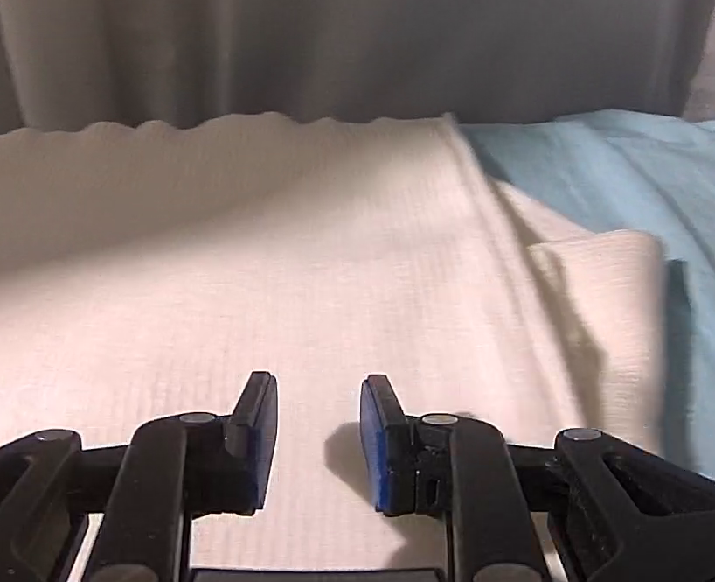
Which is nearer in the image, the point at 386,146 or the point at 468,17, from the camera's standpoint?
the point at 386,146

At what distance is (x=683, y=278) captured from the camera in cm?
25.0

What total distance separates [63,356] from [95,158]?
0.496 ft

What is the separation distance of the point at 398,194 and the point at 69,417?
0.569ft

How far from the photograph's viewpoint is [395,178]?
1.015 ft

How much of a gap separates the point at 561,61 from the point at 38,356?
1.269 feet

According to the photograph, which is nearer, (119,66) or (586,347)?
(586,347)

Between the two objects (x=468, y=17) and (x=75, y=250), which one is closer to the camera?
(x=75, y=250)

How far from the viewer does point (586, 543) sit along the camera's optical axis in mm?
72

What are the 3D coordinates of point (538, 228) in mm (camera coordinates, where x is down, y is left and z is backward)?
(-26, -78, -273)

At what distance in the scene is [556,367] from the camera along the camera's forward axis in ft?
0.635

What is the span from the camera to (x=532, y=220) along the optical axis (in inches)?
10.94

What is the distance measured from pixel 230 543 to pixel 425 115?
364 millimetres

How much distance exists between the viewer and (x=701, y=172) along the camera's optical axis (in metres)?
0.310

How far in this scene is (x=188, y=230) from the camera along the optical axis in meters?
0.294

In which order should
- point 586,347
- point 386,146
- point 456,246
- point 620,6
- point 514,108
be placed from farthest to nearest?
1. point 514,108
2. point 620,6
3. point 386,146
4. point 456,246
5. point 586,347

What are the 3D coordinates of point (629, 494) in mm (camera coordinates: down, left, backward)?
(27, -36, -78)

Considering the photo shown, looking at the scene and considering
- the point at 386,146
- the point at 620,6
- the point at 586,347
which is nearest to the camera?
the point at 586,347

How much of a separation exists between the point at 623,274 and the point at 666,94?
0.297 metres

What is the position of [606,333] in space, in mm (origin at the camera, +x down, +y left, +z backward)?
(15, -83, -208)

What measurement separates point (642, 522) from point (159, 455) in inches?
2.41

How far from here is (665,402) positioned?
20.9cm

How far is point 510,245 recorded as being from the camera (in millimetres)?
249
